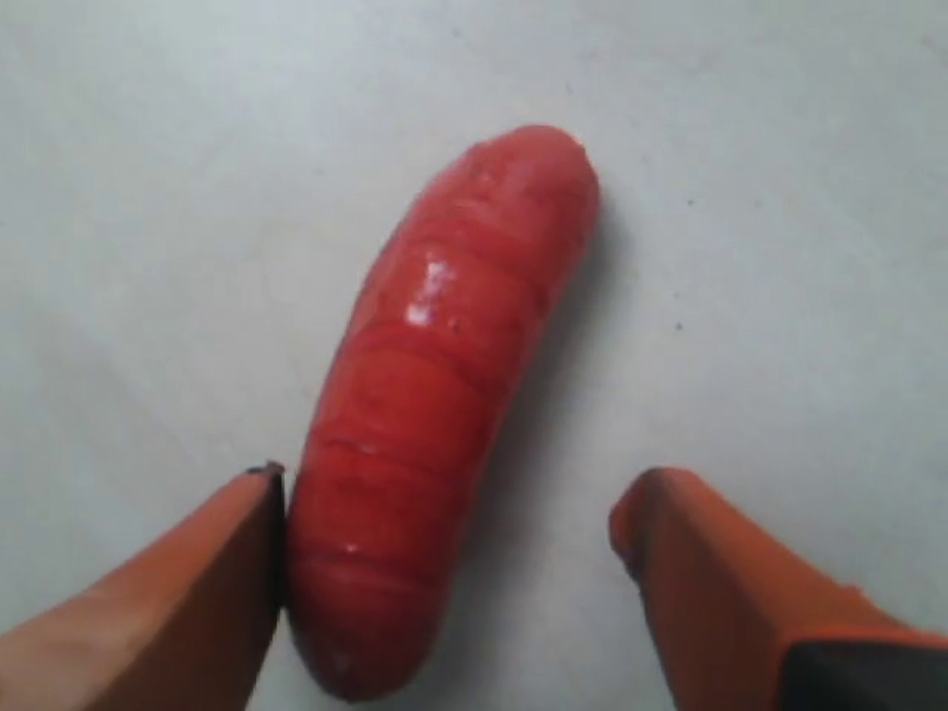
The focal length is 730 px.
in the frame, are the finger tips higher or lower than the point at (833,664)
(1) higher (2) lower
(1) higher

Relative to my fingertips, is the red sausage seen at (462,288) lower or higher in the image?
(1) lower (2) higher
(2) higher

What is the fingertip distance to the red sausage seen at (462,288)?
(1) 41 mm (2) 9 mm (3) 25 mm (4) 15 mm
(1) 41 mm

